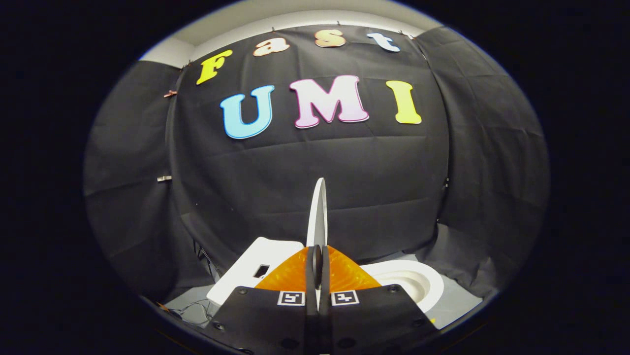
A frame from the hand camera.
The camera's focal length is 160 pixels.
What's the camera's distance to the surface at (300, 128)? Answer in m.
0.704 m, roughly.

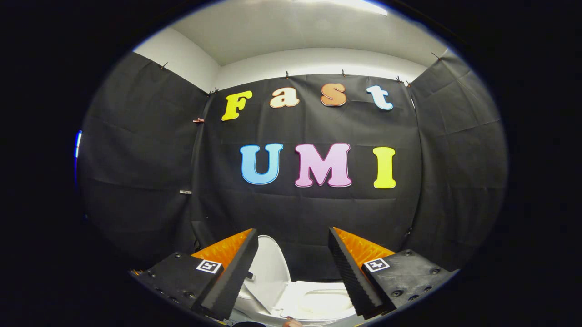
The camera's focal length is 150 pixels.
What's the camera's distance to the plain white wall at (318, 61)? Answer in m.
1.225 m, roughly.

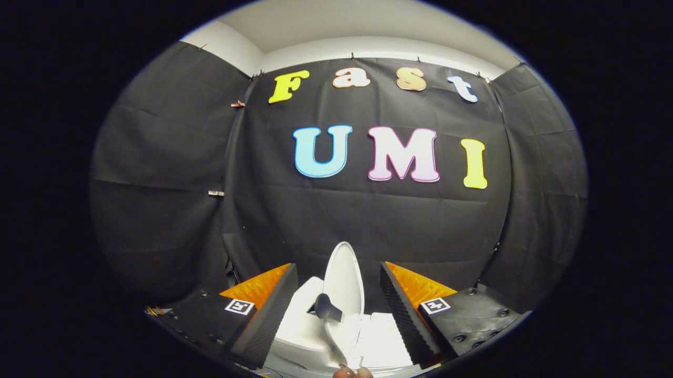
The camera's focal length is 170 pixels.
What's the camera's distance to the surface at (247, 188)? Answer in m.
0.951 m, roughly.

